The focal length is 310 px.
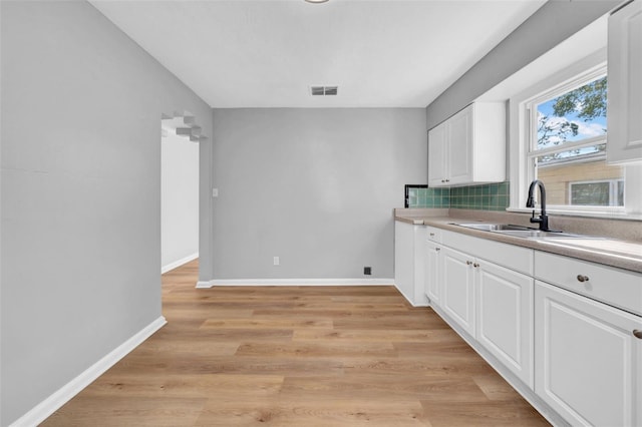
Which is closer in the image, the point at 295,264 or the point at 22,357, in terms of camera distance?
the point at 22,357

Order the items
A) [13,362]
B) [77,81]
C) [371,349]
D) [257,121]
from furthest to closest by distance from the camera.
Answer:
[257,121], [371,349], [77,81], [13,362]

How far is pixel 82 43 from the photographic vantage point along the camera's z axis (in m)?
1.88

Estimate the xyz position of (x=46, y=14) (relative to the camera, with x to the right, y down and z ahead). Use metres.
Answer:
(-1.46, -1.06, 1.63)

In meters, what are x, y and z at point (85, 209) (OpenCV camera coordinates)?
(-1.46, -0.02, 1.91)

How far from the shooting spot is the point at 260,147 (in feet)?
13.2

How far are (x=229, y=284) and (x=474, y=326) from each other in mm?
2986

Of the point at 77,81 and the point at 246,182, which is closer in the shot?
the point at 77,81

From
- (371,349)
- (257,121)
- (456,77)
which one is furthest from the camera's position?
(257,121)

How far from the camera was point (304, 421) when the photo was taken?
61.9 inches

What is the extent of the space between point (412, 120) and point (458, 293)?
2.48 metres

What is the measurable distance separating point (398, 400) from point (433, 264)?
1.49 meters

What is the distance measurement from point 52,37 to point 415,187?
145 inches

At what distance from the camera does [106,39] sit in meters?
2.08

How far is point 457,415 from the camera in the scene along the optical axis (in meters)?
1.62

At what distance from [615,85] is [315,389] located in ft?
7.27

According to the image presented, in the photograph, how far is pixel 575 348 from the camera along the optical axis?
1.33m

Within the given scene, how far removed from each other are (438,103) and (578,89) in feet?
5.10

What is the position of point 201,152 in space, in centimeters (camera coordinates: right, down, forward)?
(-156, -79, 399)

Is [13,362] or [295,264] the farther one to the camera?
[295,264]

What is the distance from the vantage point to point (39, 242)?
5.24ft

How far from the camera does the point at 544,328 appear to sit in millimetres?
1511

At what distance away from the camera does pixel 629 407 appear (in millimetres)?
1104
